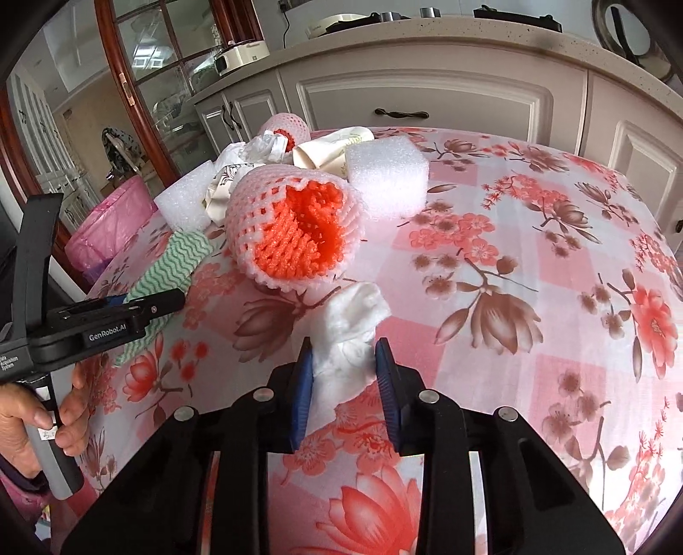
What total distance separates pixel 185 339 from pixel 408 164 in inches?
8.63

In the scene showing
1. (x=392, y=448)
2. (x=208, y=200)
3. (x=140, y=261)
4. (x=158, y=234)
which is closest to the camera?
(x=392, y=448)

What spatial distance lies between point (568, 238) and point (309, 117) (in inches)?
27.63

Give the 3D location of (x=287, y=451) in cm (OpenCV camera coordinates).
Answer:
(-1.7, 5.2, 6.7)

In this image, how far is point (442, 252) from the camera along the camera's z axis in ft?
0.59

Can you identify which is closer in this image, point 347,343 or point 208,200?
point 347,343

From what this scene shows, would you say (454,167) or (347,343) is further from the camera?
(454,167)

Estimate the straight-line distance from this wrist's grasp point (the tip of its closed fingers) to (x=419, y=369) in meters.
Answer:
0.04

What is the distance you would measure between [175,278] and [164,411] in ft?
0.41

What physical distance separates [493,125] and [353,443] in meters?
0.51

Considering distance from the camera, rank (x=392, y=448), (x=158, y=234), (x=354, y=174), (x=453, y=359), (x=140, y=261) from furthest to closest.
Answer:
(x=158, y=234) > (x=140, y=261) > (x=354, y=174) > (x=453, y=359) > (x=392, y=448)

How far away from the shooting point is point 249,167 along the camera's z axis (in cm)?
22.5

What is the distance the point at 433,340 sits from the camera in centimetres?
14.1

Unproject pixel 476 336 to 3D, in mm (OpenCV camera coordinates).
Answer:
(76, 31, 135)

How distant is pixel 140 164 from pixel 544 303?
306.8cm

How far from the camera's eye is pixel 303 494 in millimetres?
99

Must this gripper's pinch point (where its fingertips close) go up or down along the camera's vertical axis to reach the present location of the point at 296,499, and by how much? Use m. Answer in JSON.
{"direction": "down", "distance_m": 0.073}

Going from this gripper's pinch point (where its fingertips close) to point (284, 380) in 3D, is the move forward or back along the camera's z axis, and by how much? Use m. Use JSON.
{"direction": "back", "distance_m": 0.039}

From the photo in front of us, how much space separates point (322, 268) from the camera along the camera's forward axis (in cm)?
14.2

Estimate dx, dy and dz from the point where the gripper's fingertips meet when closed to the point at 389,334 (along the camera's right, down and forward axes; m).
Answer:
(0.025, -0.006, 0.020)

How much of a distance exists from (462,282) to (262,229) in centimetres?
12.7

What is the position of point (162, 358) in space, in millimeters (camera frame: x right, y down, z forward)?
(-149, 63, 172)

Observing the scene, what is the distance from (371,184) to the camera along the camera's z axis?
0.19m

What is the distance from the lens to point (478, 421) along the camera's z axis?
0.225ft

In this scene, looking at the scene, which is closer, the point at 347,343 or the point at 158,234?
the point at 347,343

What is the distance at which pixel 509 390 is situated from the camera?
11.0cm

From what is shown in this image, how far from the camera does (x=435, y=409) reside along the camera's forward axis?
7.1 cm
